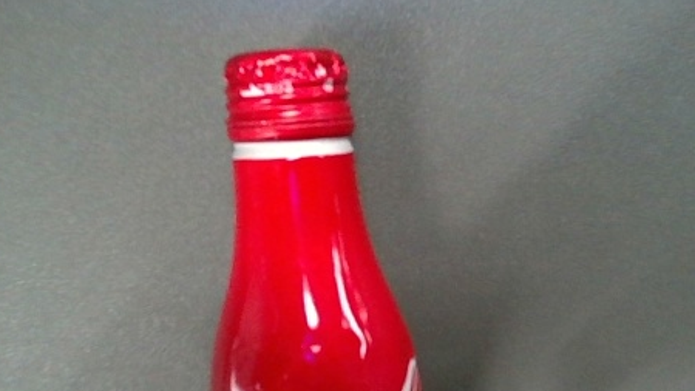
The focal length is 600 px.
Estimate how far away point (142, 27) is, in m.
0.153
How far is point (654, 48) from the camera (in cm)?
15.5
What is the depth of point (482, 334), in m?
0.172
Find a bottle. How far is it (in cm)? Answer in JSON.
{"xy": [314, 385], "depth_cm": 12.3}
